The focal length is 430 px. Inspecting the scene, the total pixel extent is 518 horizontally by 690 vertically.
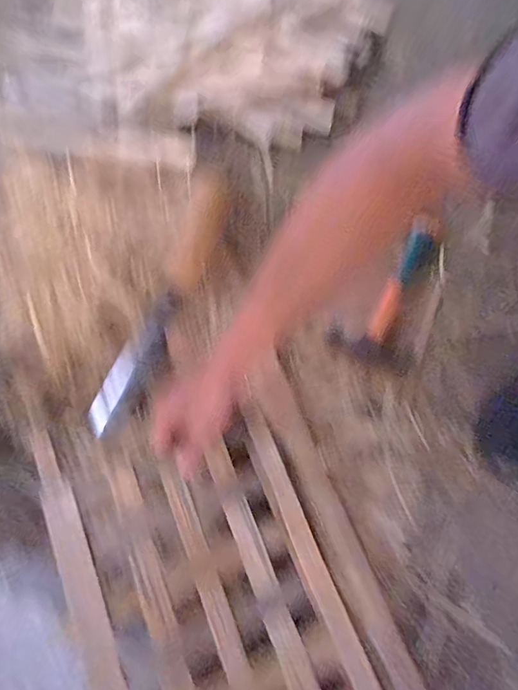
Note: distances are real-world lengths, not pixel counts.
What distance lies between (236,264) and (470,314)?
0.304 metres

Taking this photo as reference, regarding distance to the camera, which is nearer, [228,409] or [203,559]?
[203,559]

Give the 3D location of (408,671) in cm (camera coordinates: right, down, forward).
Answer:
(14.1, 30.6, 39.8)

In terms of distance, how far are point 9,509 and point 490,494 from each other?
0.553m

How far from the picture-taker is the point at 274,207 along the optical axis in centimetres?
60.1

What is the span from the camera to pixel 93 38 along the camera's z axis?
2.279 feet

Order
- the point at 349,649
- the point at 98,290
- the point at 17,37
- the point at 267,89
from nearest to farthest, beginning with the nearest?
the point at 349,649 < the point at 98,290 < the point at 267,89 < the point at 17,37

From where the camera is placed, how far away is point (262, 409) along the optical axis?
0.484 m

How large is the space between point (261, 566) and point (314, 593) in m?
0.057

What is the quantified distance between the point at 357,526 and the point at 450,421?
0.171 meters

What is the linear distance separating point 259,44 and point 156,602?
741 millimetres

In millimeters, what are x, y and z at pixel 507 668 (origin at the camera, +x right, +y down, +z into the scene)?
(253, 330, 430)

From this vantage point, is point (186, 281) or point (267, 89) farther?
point (267, 89)

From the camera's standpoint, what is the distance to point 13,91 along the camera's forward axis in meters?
0.723

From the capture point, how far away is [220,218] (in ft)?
1.843

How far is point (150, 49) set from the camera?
696 mm

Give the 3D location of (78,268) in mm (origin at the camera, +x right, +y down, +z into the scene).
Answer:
(-208, -88, 507)

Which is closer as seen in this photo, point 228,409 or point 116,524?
point 116,524

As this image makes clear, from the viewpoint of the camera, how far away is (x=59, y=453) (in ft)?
1.576

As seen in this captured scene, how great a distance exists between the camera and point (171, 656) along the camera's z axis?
0.372 m

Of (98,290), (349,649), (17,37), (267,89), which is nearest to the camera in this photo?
(349,649)

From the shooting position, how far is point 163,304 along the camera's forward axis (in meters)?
0.515

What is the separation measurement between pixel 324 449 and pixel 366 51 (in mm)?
593
